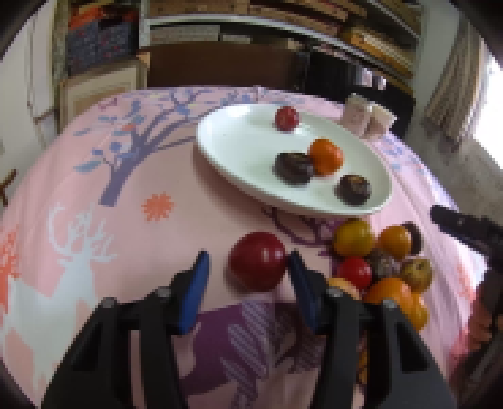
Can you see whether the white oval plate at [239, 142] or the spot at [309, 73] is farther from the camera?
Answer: the spot at [309, 73]
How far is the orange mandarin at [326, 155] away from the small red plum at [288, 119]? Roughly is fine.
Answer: 115 millimetres
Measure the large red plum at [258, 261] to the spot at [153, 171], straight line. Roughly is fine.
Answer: 161 millimetres
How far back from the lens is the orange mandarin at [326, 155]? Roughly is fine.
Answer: 203 millimetres
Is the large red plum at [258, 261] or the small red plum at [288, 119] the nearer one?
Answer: the large red plum
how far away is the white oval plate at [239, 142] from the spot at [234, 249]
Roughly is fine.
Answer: 172 millimetres
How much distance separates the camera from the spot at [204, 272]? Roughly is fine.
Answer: 104 millimetres
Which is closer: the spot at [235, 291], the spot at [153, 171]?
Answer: the spot at [235, 291]
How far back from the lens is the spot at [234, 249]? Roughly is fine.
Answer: 121 millimetres
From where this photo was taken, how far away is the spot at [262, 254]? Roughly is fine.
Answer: 111 millimetres
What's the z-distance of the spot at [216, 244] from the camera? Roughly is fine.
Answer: 152 millimetres
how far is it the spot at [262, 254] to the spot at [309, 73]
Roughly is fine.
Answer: 1091 millimetres
